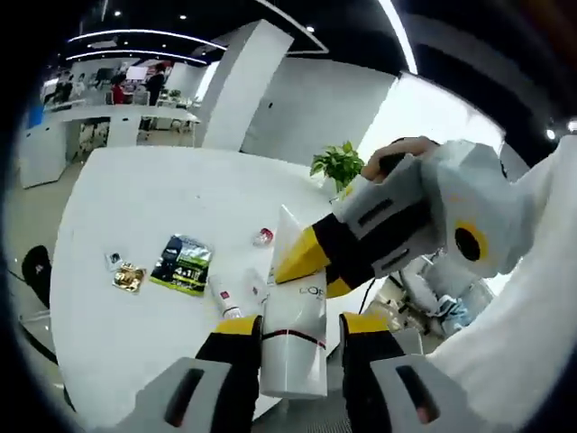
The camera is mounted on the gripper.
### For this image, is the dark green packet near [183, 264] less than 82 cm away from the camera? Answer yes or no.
Yes

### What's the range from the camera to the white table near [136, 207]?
38.9 cm

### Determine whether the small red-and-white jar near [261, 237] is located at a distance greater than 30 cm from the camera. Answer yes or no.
Yes

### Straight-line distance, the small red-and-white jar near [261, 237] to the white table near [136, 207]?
38.4 cm

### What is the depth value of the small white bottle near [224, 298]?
30.8 cm

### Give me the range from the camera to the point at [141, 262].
28.9 cm

